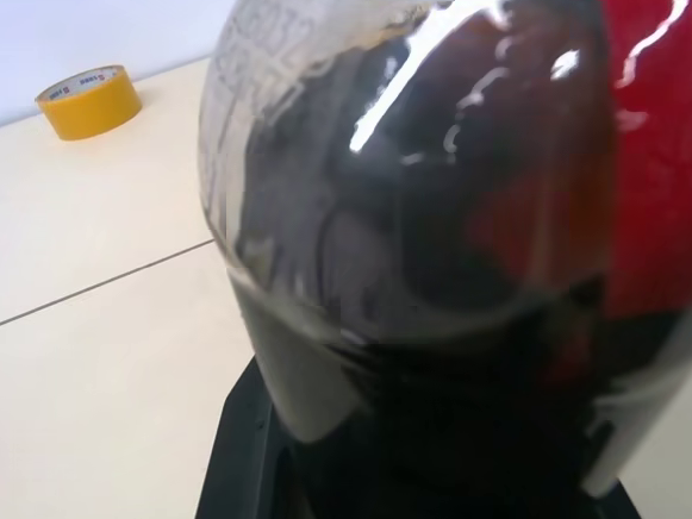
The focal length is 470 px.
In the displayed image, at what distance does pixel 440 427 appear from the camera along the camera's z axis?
0.251ft

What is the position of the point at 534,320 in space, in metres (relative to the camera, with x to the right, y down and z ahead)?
(0.039, 0.013, 0.097)

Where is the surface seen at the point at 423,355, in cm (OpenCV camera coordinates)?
(1.4, 1.7, 8.6)

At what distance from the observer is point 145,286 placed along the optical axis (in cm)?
22.6

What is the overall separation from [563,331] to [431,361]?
0.035 m

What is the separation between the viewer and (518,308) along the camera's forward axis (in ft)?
0.323

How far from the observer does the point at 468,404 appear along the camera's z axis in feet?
0.261

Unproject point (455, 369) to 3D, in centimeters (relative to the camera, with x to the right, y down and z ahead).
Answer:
(1.9, 1.9, 8.3)

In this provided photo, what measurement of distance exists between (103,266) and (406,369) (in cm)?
21.4

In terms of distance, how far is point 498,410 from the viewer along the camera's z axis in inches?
3.12

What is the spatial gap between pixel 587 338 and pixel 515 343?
0.099ft

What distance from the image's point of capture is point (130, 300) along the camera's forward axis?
22.0 centimetres

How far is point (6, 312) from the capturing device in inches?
9.10

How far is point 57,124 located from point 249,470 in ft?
1.422

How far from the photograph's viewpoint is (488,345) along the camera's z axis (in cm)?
8.8

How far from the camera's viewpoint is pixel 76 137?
401 mm
